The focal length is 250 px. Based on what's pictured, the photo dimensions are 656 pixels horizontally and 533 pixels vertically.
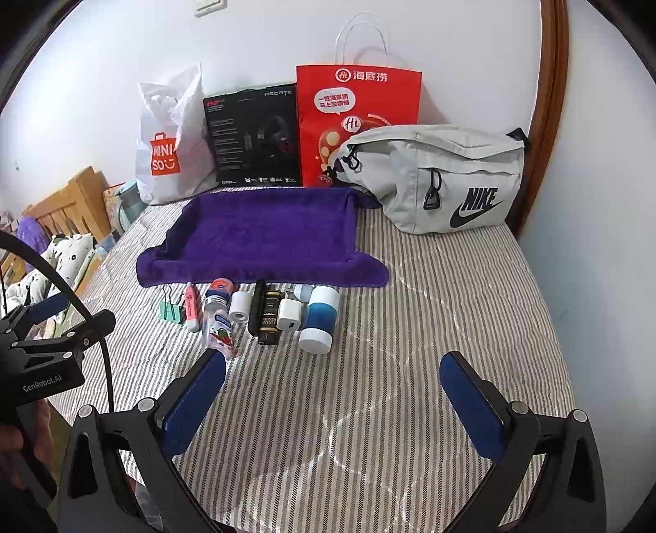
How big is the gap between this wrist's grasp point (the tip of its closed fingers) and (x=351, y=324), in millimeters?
181

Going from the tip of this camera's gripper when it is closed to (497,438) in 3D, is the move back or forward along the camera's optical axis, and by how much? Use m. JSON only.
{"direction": "back", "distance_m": 0.074}

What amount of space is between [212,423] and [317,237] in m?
0.315

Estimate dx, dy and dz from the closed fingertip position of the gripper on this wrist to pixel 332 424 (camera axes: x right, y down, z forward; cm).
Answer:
(-0.2, 11.1, 9.7)

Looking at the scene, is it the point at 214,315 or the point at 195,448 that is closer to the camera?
the point at 195,448

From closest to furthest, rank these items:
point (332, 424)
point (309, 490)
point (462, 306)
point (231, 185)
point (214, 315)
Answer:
point (309, 490)
point (332, 424)
point (214, 315)
point (462, 306)
point (231, 185)

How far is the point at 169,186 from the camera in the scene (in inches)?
18.83

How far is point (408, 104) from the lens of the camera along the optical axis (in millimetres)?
373

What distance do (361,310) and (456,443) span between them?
0.203 metres

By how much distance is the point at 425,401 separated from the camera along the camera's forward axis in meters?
0.238

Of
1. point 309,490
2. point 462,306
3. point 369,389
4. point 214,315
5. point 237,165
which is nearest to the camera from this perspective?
point 309,490

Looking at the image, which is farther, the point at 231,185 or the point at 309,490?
the point at 231,185

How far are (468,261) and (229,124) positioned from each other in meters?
0.542

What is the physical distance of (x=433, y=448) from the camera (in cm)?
20.1

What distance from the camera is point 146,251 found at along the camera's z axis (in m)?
0.339

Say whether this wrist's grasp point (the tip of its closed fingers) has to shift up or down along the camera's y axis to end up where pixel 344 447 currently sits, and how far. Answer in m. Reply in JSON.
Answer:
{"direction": "down", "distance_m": 0.130}

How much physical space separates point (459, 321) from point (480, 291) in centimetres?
7.5

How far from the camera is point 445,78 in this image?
38.5 cm

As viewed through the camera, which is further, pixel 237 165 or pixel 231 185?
pixel 231 185

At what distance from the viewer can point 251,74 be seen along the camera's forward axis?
0.401 meters

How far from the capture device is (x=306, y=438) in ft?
0.707

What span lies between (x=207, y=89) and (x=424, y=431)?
0.744 metres

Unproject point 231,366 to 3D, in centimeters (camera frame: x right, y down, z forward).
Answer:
(-11.8, 10.2, 26.5)

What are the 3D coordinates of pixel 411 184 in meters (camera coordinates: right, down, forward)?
(0.120, -0.144, 0.355)

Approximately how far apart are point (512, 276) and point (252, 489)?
48.3cm

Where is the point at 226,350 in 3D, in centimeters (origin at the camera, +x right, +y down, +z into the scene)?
(-12.3, 8.2, 26.4)

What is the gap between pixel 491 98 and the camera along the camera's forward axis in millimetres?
394
